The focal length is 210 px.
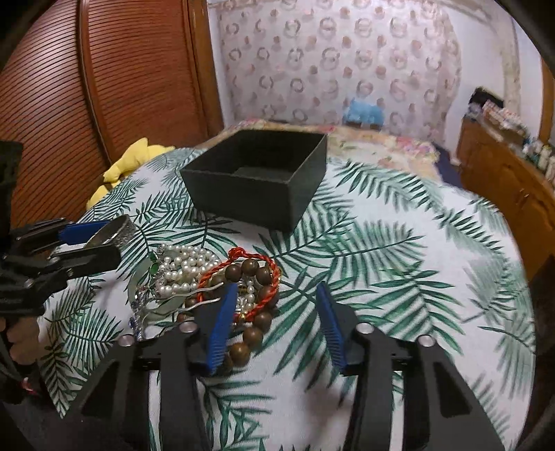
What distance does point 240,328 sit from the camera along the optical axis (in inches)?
5.54

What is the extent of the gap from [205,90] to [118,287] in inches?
56.17

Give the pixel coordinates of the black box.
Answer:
(242, 194)

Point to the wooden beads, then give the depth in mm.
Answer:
[250, 267], 155 mm

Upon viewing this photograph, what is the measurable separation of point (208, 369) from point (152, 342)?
26 millimetres

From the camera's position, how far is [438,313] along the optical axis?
12.4 cm

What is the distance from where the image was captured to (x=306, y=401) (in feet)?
0.33

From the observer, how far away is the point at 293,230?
201mm

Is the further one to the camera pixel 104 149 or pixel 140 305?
pixel 104 149

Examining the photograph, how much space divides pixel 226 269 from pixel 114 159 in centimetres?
98.5

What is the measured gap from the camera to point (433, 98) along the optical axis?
1193 mm

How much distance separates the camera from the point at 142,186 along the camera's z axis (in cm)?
32.5

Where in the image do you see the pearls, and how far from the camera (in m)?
(187,260), 0.169 m

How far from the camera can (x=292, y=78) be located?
1626 millimetres

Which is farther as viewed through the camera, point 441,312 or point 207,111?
point 207,111

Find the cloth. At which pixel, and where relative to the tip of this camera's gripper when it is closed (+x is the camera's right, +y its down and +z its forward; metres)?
[381,277], offset (0.084, -0.002, 0.027)

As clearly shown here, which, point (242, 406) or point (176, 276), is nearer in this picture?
point (242, 406)

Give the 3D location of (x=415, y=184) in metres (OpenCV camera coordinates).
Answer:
(0.191, -0.068, 0.242)

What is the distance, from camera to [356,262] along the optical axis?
0.559ft

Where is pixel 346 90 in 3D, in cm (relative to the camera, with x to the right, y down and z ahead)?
(64.1, -130.5, 154.7)

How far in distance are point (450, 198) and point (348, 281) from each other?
0.680 ft
